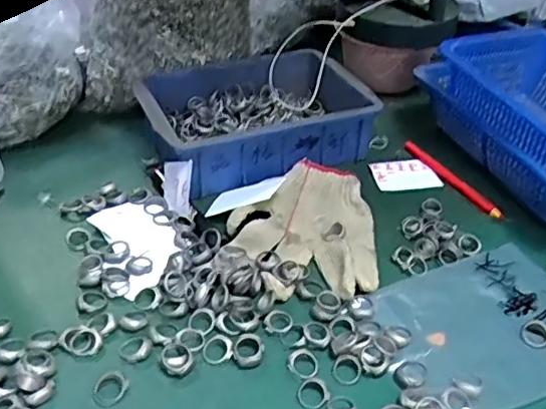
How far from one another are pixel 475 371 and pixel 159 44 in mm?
525

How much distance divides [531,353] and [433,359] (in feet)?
0.278

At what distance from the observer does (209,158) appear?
2.010 feet

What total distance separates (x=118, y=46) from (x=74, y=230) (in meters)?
0.288

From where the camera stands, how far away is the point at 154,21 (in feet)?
2.372

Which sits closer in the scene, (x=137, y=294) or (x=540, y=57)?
(x=137, y=294)

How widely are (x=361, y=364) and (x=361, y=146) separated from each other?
1.008 ft

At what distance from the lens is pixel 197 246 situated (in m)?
0.566

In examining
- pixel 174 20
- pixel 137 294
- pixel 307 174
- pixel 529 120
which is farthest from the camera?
pixel 174 20

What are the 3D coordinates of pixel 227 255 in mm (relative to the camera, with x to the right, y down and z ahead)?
(-41, 46, 543)

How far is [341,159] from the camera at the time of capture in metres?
0.702

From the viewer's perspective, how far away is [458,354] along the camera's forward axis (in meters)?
0.470

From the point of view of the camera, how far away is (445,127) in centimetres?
74.5

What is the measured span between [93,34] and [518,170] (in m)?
0.547

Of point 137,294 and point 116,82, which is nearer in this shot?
point 137,294

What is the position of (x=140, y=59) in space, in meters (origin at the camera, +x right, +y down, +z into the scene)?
(-0.165, -0.181, 0.757)

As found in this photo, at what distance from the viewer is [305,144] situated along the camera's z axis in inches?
25.87

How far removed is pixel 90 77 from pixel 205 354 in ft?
1.509

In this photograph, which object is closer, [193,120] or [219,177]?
[219,177]

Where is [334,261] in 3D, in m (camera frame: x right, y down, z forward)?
(0.055, 0.051, 0.534)

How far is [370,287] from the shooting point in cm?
51.3

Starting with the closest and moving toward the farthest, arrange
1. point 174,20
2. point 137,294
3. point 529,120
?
1. point 137,294
2. point 529,120
3. point 174,20

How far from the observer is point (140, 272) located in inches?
21.41
